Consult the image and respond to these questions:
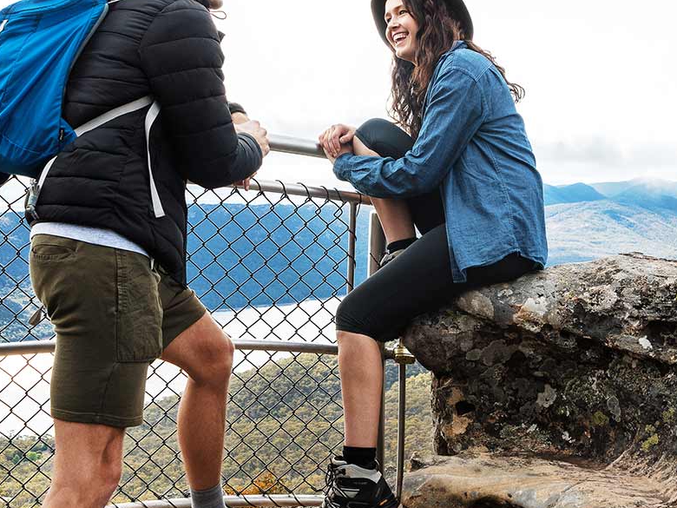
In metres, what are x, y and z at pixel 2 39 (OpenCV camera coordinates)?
(-0.95, -0.62, 2.66)

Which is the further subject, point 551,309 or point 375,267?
point 375,267

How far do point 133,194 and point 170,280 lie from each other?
1.19ft

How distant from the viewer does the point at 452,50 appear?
11.0 feet

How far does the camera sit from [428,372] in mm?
3729

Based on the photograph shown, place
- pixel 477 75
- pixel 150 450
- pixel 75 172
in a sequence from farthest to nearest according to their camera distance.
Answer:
1. pixel 150 450
2. pixel 477 75
3. pixel 75 172

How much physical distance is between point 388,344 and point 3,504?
1.56 m

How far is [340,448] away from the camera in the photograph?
3449mm

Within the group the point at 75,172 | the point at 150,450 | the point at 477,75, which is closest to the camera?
the point at 75,172

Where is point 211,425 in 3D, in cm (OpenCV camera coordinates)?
(-44, 61, 335)

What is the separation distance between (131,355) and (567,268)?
167 cm

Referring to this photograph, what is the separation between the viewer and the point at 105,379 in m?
2.58

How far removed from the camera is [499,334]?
342 centimetres

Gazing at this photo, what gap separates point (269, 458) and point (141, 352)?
1.64 metres

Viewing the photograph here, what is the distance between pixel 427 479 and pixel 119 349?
50.9 inches

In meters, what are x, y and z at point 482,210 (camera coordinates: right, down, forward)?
(0.54, -0.16, 3.26)

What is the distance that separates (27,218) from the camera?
283cm

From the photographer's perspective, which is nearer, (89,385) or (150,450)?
(89,385)

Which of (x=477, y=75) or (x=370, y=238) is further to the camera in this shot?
(x=370, y=238)

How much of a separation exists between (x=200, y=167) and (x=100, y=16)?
1.68ft

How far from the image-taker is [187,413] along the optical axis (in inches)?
130

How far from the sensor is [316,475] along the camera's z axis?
4216mm

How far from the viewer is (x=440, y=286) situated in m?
3.33
